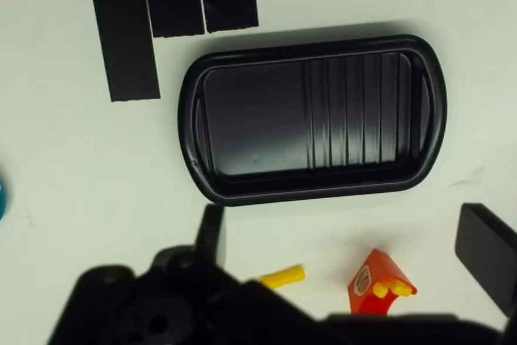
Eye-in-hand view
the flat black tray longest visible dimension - 0.263 metres
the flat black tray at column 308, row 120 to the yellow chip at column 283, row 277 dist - 0.187 metres
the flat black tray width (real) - 0.154 metres
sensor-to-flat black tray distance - 0.443 metres
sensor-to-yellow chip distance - 0.502 metres
